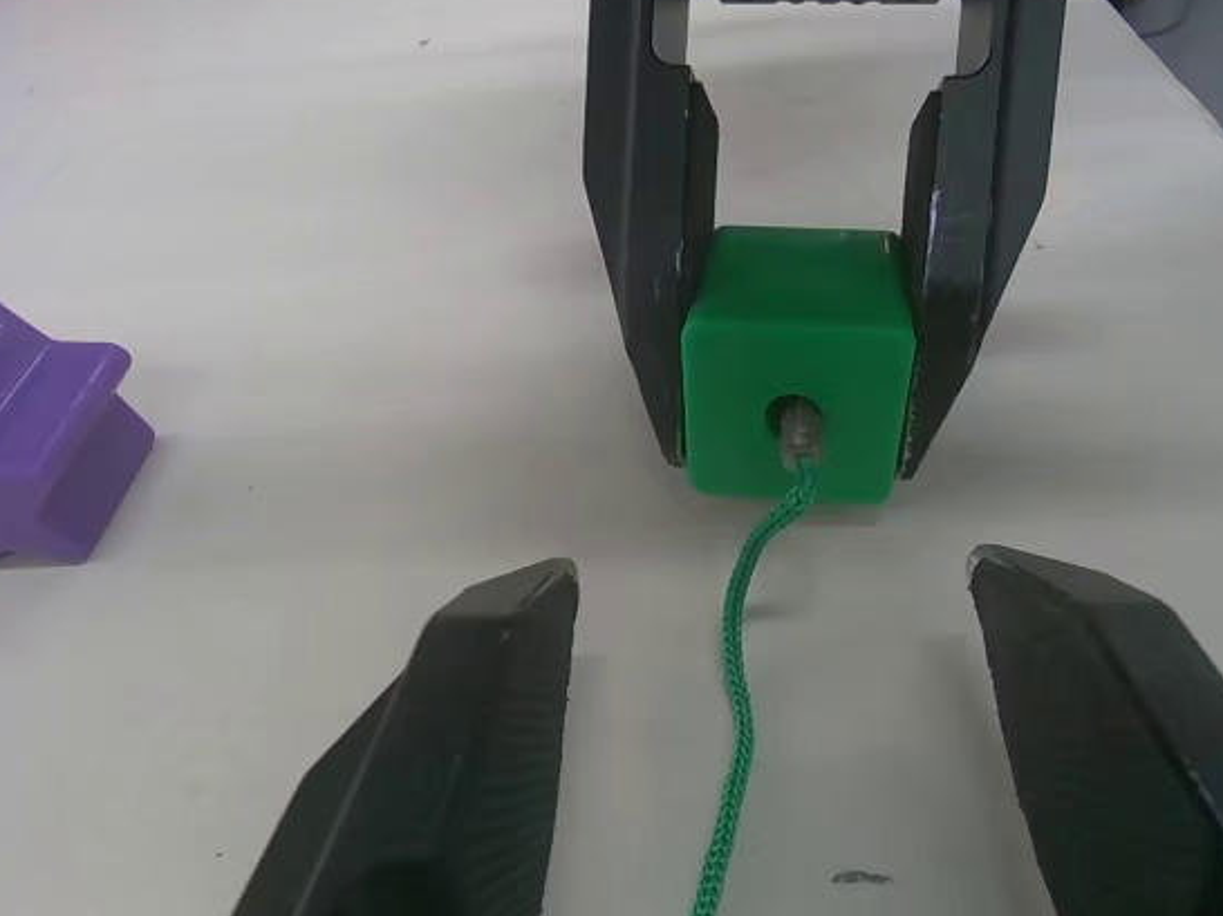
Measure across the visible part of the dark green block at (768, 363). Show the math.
Real span ≈ 2.8 cm
Endpoints: (683, 360), (909, 368)
Span in pixels = sqrt((909 - 683)^2 + (368 - 360)^2) = 226 px
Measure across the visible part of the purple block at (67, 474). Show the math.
Real span ≈ 3.4 cm
Endpoints: (67, 343), (67, 561)
Span in pixels = 561 - 343 = 218 px
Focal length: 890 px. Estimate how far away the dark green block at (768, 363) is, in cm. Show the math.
Distance from the camera = focal length * real span / span in pixels = 890 * 2.8 / 226 = 11.0 cm
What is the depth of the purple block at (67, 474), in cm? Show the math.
Distance from the camera = focal length * real span / span in pixels = 890 * 3.4 / 218 = 13.9 cm
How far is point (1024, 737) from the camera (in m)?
0.082
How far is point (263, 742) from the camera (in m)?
0.115
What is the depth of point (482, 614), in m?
0.076
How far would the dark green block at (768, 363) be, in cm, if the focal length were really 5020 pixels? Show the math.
Distance from the camera = focal length * real span / span in pixels = 5020 * 2.8 / 226 = 62.2 cm
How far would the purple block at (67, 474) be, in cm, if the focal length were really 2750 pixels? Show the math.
Distance from the camera = focal length * real span / span in pixels = 2750 * 3.4 / 218 = 42.9 cm
